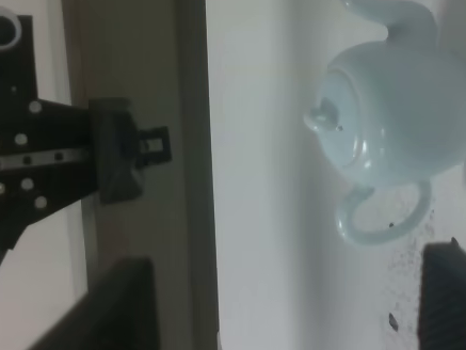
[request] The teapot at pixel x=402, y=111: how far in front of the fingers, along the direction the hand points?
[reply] The teapot at pixel x=402, y=111 lies ahead of the gripper tips, along the gripper axis, by 0.180 meters.
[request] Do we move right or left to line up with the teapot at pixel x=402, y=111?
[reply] The side of the gripper that the teapot at pixel x=402, y=111 is on is the right.
